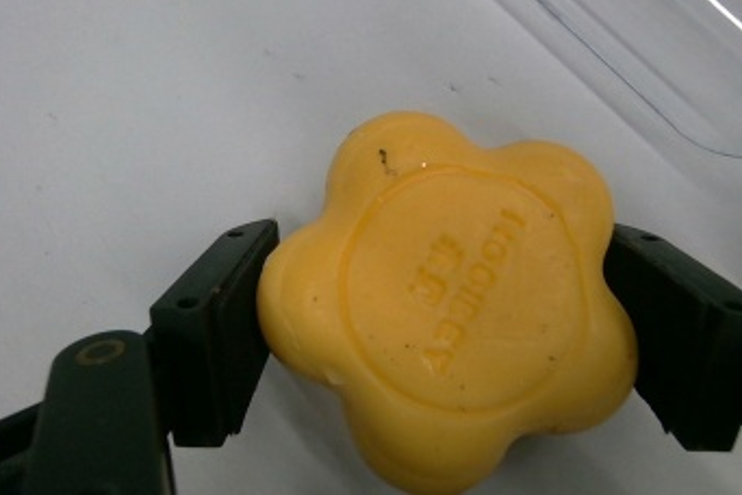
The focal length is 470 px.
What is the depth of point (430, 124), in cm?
8.2
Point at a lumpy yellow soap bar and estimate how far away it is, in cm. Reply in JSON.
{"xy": [437, 305], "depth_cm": 7.3}
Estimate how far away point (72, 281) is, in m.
0.106
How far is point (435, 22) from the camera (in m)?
0.119
